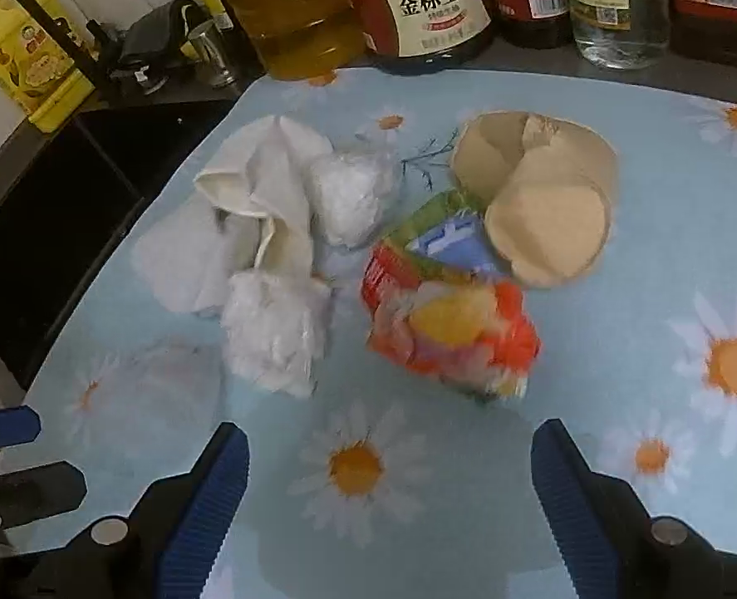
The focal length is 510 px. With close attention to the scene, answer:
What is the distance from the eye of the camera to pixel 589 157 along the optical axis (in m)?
0.190

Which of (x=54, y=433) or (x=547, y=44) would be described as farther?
(x=547, y=44)

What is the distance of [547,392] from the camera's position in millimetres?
189

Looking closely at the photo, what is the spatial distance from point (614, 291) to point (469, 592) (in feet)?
0.443

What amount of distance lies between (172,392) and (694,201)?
285 mm

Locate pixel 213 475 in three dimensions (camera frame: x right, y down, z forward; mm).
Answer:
(-32, 35, 96)

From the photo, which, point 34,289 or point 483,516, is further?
point 34,289

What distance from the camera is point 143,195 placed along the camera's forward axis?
74.4 centimetres

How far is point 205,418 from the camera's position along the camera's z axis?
243 millimetres

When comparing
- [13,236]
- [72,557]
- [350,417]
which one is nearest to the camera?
[72,557]

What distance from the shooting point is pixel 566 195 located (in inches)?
7.01

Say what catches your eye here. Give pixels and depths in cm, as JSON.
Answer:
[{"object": "crushed brown paper cup", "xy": [546, 207], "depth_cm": 17.9}, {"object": "red snack wrapper", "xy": [450, 327], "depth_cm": 17.2}, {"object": "white wad", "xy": [276, 336], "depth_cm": 21.2}, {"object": "yellow detergent bottle", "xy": [31, 61], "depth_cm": 55.0}]

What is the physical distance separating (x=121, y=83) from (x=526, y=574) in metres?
0.706

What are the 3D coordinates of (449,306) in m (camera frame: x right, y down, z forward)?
(0.027, 0.002, 0.173)

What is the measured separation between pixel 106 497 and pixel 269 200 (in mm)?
182

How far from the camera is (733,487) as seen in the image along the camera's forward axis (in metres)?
0.139

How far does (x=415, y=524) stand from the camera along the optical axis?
0.588 feet

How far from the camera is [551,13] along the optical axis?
0.926ft
